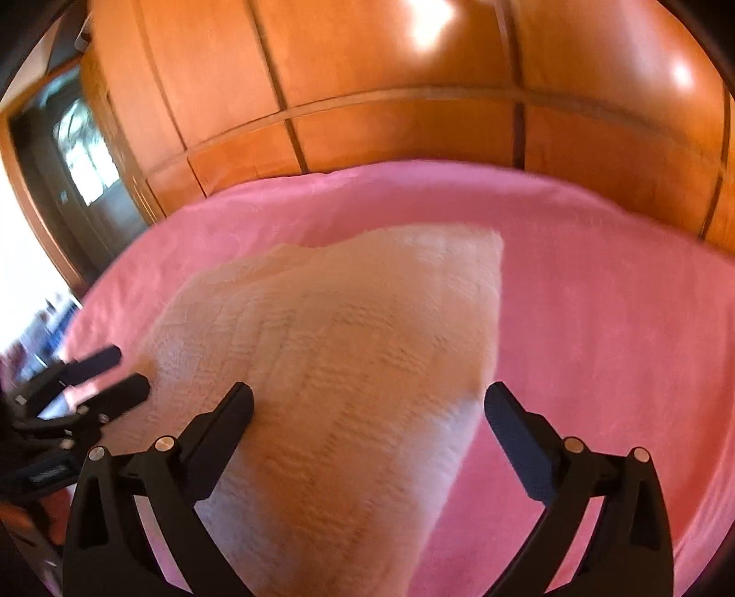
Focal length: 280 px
**Is the separation between the pink spread at (597, 299) and the camera under 10 centimetres? Yes or no?**
no

**Is the separation between the spot at (568, 159) and the camera under 15 centimetres? Yes or no?**
no

**Is the separation between the spot at (526, 88) and the camera under 10 centimetres? Yes or no?**
no

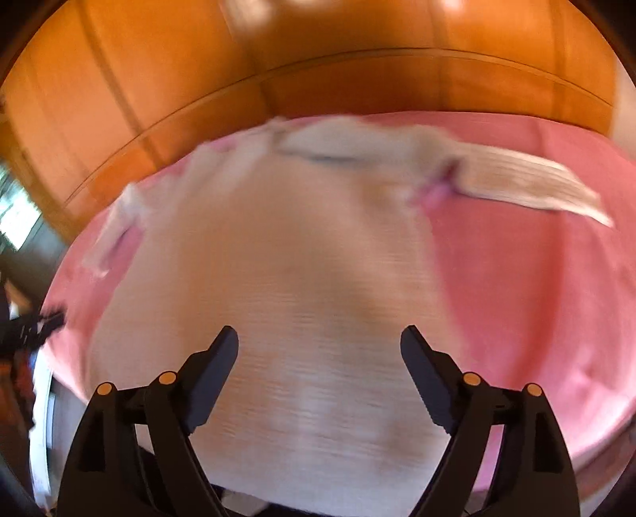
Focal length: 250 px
**Is the separation between the pale ribbed sweater at (278, 278) and the camera under 46 centimetres? Yes or no?**
yes

**Is the separation between the spot at (282, 133) and the camera under 80 centimetres? Yes or no?**
yes

**Is the separation between the spot at (341, 419) and the camera under 10 centimetres? Yes or no?**
no

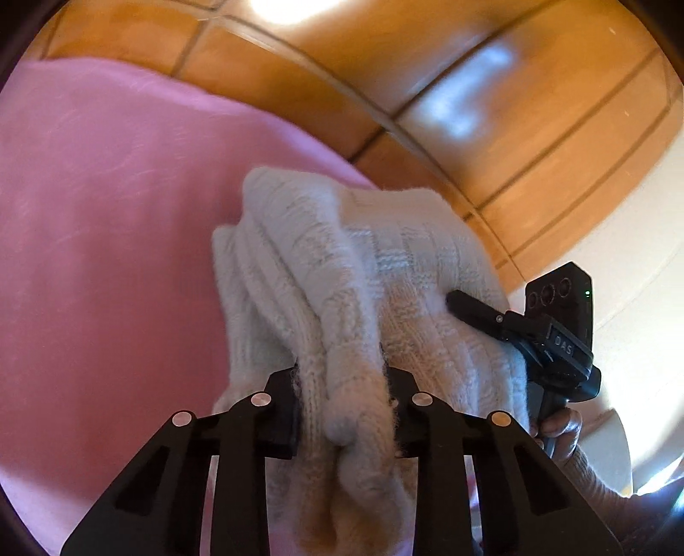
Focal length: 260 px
**Is the separation between the spot at (455, 418) and the camera under 10 centimetres? Yes or no?**
yes

**Is the separation between the spot at (154, 233) and the camera under 30 centimetres? Yes or no?**
yes

**Is the separation between the spot at (155, 275) and the camera under 30 centimetres? Yes or no?**
yes

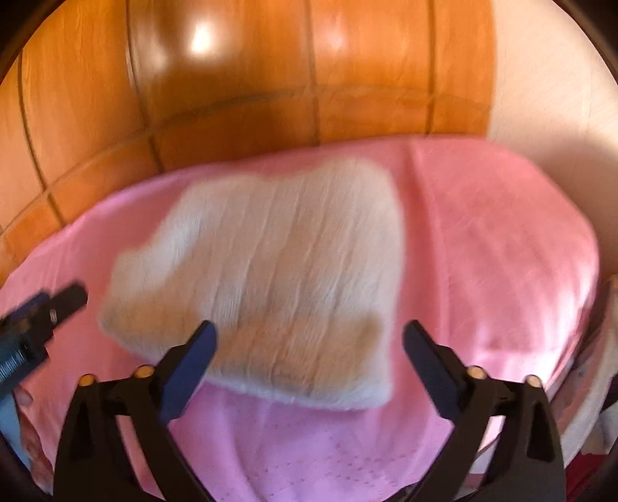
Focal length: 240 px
**Is the separation between the wooden headboard at (240, 77) and the camera under 76 centimetres? Yes or no?**
yes

**Is the separation between the spot at (159, 284) and the camera under 9 centimetres? Yes or no?**
no

**Is the separation between the spot at (196, 133) and the camera under 110 centimetres? Yes or no?**
yes

